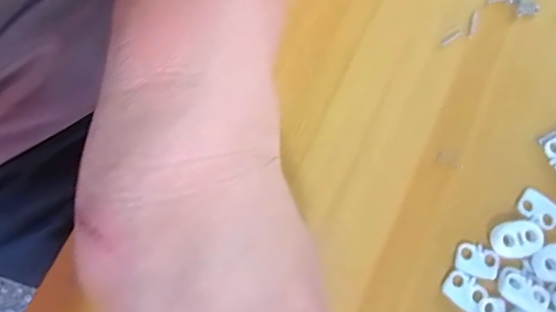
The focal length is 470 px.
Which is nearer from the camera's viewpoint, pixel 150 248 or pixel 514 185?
pixel 150 248

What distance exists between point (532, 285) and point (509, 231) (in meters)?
0.023

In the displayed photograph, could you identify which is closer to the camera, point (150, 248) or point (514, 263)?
point (150, 248)

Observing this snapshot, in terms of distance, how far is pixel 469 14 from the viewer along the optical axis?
0.729 feet

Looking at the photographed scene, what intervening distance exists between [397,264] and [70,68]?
0.181 metres

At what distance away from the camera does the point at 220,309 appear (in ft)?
0.413

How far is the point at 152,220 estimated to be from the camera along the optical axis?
0.126 m

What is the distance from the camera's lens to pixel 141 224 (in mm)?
126

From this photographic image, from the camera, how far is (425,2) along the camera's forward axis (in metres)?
0.223

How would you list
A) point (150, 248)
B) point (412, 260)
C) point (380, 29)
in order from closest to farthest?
point (150, 248)
point (412, 260)
point (380, 29)

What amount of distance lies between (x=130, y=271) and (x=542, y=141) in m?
0.184

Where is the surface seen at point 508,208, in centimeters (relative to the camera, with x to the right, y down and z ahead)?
(10.1, 2.3, 20.6)

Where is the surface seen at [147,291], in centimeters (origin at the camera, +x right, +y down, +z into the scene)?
(-3.3, 3.5, 12.3)

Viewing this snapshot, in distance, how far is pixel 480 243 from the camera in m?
0.202

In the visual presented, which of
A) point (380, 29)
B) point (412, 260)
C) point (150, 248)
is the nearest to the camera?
point (150, 248)

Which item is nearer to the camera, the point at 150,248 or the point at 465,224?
the point at 150,248

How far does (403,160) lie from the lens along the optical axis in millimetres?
209

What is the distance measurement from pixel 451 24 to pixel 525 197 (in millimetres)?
86

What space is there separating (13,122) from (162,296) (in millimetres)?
170

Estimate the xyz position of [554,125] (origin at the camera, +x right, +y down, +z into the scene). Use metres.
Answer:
(0.127, -0.014, 0.215)

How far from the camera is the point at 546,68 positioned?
21.9cm

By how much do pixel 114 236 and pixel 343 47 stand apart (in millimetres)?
137

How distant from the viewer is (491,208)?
0.206m
